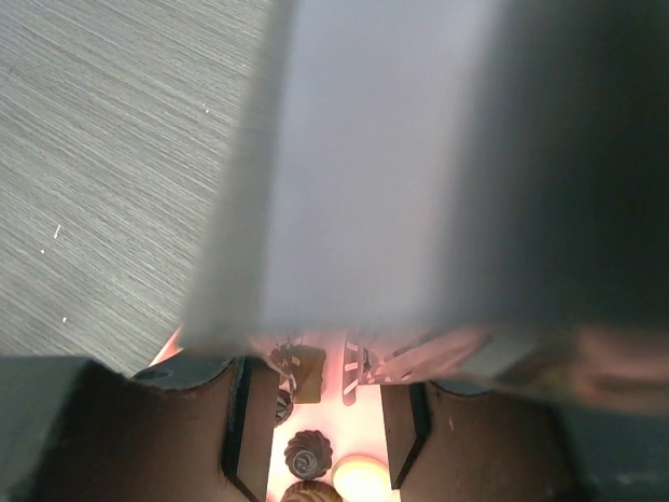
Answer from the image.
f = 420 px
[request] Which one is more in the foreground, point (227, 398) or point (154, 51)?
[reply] point (227, 398)
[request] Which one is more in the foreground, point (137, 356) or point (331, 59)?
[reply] point (137, 356)
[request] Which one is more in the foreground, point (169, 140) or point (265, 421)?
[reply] point (265, 421)
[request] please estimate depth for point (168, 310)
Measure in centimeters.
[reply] 29.4 cm
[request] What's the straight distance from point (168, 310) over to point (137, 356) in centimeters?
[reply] 3.6 cm
